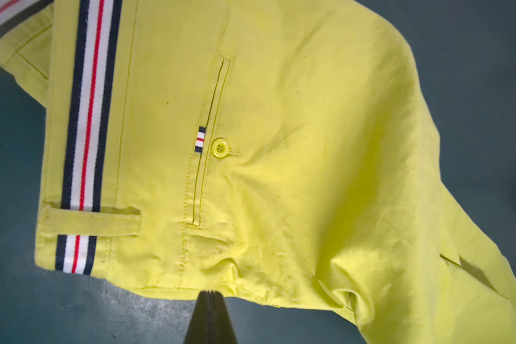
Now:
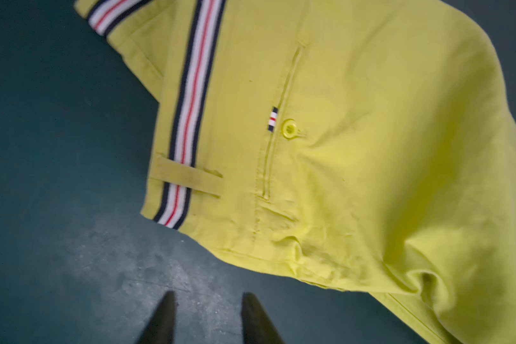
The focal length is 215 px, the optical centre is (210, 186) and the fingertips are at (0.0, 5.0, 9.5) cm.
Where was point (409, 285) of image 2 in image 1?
[336, 300]
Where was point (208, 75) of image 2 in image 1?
[105, 105]
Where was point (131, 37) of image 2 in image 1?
[19, 53]
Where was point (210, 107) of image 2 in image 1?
[114, 140]
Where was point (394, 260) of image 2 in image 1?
[323, 277]
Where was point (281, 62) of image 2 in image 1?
[204, 78]
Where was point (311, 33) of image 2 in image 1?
[236, 45]
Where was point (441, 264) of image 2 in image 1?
[362, 281]
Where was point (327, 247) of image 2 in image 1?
[263, 266]
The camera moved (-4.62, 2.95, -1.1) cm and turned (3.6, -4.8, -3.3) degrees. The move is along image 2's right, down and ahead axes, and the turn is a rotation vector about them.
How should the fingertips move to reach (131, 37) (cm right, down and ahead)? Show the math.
In image 1: (19, 53)
Lens distortion: small
Corrected for the turn = (19, 53) rotated by (-3.6, 4.8, 3.3) degrees = (62, 70)
Parallax in x = 62 − 131 = -69 px
Pixels from centre = 62 − 210 = -148 px
Depth = (focal length × move right − pixels from centre × move ahead) / parallax = (215 × (-4.62) − (-148) × (-1.1)) / (-69) = (-993.3 − 162.8) / (-69) = -1156.1 / (-69) = 16.8 cm
Right of the camera ≈ -6.2 cm
Down from the camera ≈ -10.9 cm
From the fingertips = (right, down, depth) − fingertips = (-6.2, -10.9, 16.8) − (0.0, 5.0, 9.5) = (-6.2, -15.9, 7.3) cm
Would the fingertips close on that exact spot? no
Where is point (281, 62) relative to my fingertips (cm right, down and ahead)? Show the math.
In image 1: (204, 78)
Lens distortion: small
Corrected for the turn = (204, 78) rotated by (-3.6, 4.8, 3.3) degrees = (228, 95)
Parallax in x = 228 − 281 = -53 px
Pixels from centre = 228 − 210 = 18 px
Depth = (focal length × move right − pixels from centre × move ahead) / parallax = (215 × (-4.62) − 18 × (-1.1)) / (-53) = (-993.3 − (-19.8)) / (-53) = -973.5 / (-53) = 18.4 cm
Right of the camera ≈ 6.1 cm
Down from the camera ≈ -9.9 cm
From the fingertips = (right, down, depth) − fingertips = (6.1, -9.9, 18.4) − (0.0, 5.0, 9.5) = (6.1, -14.9, 8.9) cm
Would the fingertips close on that exact spot? no
